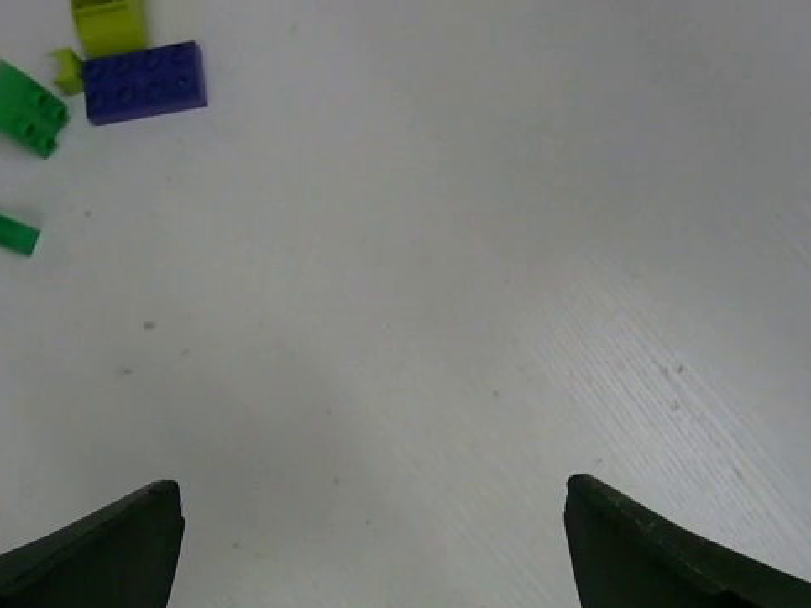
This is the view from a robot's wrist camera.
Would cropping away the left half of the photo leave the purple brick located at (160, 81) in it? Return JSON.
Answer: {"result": "no"}
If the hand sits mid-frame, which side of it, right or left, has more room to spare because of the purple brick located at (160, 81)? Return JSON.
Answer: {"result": "right"}
